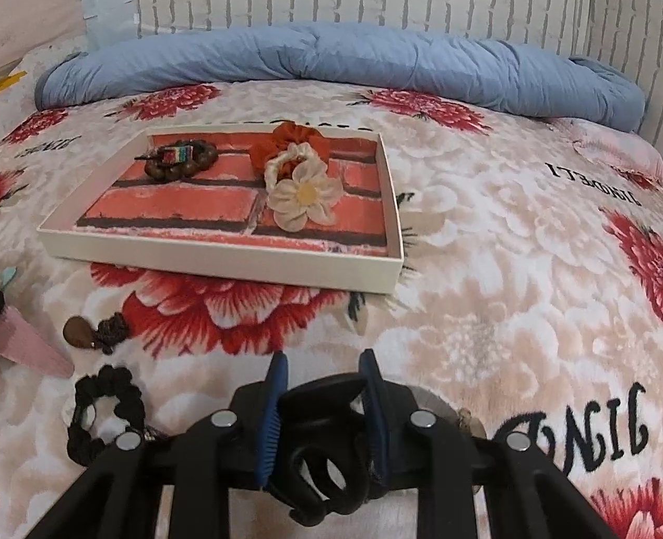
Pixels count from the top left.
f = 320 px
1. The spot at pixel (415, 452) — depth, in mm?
68 millimetres.
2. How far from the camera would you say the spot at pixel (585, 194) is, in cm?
39.5 centimetres.
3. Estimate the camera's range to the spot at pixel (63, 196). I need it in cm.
30.7 centimetres.
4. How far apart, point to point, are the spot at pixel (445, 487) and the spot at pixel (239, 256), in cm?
19.0 centimetres.
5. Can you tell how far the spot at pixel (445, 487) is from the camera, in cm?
5.1 centimetres.
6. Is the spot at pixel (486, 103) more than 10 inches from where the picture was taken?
Yes.
